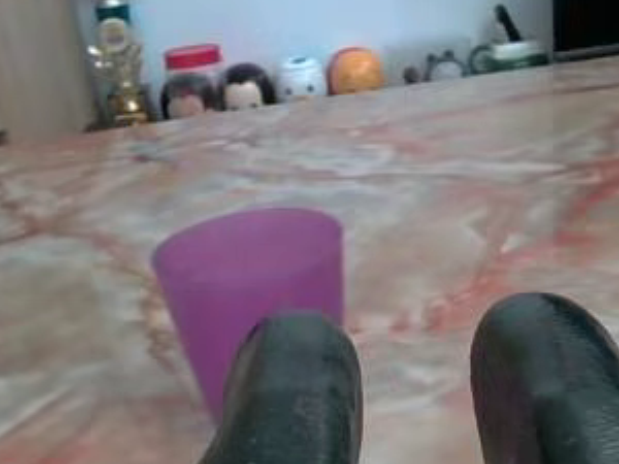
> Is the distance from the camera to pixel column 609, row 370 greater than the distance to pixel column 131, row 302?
no
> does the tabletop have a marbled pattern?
yes, it does
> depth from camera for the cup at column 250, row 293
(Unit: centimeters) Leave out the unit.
29
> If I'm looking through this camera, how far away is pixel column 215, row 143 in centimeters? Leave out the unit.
84
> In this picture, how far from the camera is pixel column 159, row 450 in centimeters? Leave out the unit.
35
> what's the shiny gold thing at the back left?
looks like a trophy
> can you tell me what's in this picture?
a purple cup stands on a marbled surface near two dark gripper fingers, with a gold trophy and a row of round, colorful items blurred in the background.
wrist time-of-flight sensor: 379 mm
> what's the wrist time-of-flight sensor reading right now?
379 mm
